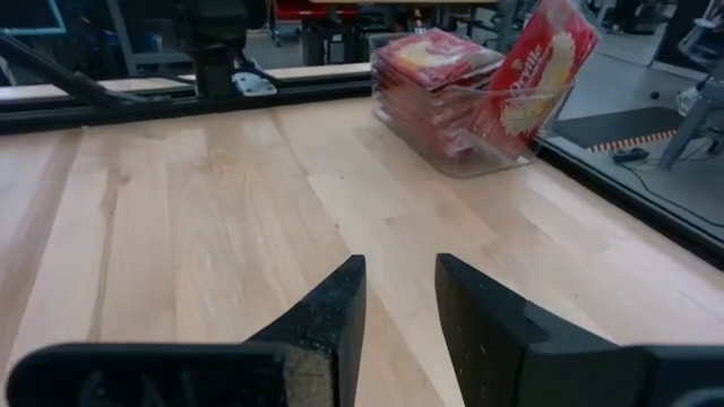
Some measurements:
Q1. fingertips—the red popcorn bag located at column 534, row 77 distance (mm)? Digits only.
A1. 334

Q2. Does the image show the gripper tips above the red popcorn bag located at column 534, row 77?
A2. no

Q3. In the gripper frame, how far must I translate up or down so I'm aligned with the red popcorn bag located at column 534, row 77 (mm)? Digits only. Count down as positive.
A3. -48

